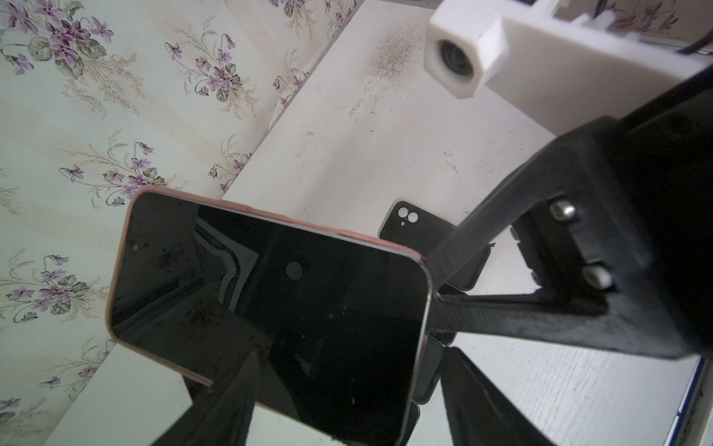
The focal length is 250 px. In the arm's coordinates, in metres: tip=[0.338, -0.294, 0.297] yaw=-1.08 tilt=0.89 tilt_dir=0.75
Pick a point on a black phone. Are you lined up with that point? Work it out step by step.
Black phone: at (234, 279)
Going straight down, the gripper lands at: (413, 336)
Error right in the picture ≈ -0.050 m
Error up in the picture ≈ 0.030 m
Picture right, in the arm's axes = (cos(yaw), sin(yaw)) = (cos(-1.08), sin(-1.08)) = (0.471, -0.882)
Picture up, in the arm's axes = (-sin(yaw), cos(yaw)) = (0.882, 0.471)
Move = error right × picture right + error up × picture up = -0.050 × (0.471, -0.882) + 0.030 × (0.882, 0.471) = (0.003, 0.058) m
Goal = tip + move = (0.338, -0.294) + (0.003, 0.058) = (0.341, -0.236) m
Distance to move = √(0.003² + 0.058²) = 0.058 m
Lined up (within 0.02 m)? 0.058 ≥ 0.02, so no
